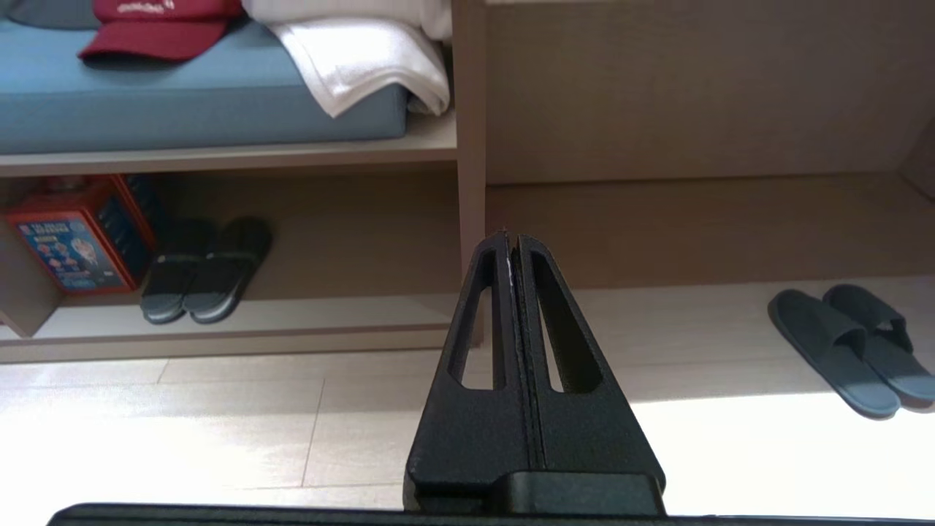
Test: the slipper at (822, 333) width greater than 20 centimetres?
No
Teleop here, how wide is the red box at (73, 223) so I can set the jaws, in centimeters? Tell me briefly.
The red box at (73, 223): about 17.5 centimetres.
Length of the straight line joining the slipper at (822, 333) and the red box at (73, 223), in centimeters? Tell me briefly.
approx 134.5 centimetres
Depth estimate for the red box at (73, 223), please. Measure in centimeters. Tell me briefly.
The camera is 81.5 centimetres from the red box at (73, 223).
